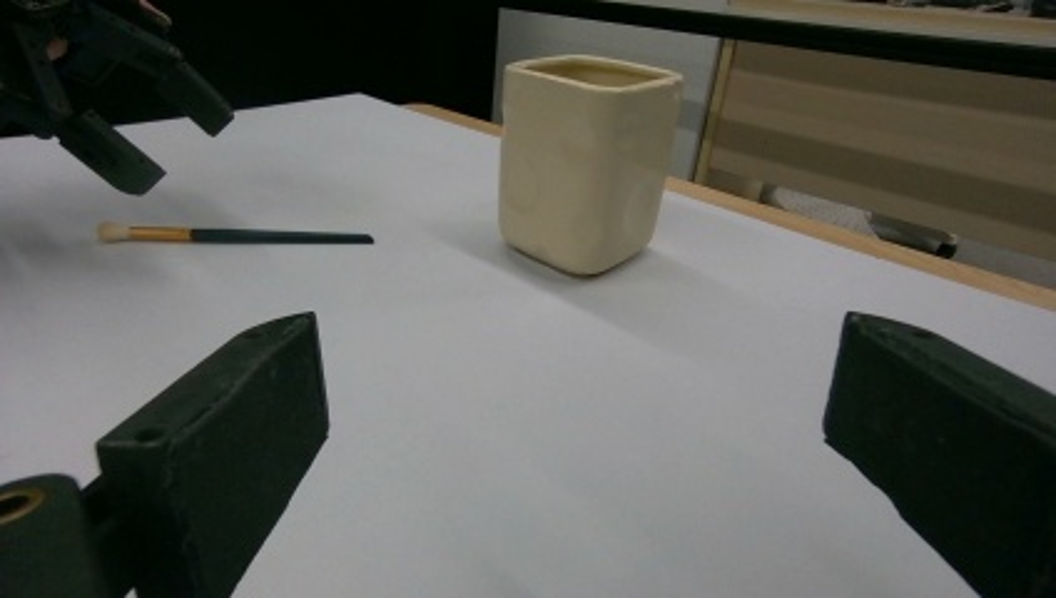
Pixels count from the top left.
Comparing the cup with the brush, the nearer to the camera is the cup.
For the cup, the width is ten centimetres.
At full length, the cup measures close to fourteen centimetres.
